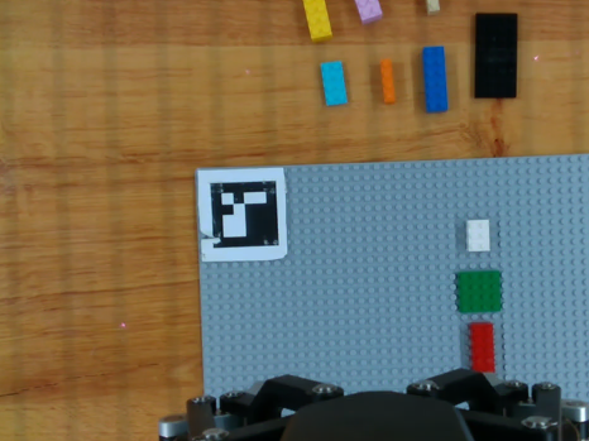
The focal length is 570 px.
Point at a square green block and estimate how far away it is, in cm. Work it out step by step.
Pixel: (479, 282)
Opposite edges: (458, 293), (501, 290)
Apparent size = √((501 − 458)² + (293 − 290)²) = 43 px
True size ≈ 3.3 cm
Distance = focal length × true size ÷ apparent size = 570 × 3.3 ÷ 43 = 43.7 cm
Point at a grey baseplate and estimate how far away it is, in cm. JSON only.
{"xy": [336, 314], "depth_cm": 44.3}
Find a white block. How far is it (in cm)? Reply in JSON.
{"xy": [477, 225], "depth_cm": 43.5}
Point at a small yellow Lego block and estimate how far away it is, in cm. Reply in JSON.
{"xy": [325, 29], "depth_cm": 43.2}
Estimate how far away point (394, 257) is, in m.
0.44
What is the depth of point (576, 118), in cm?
44.6
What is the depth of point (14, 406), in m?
0.44
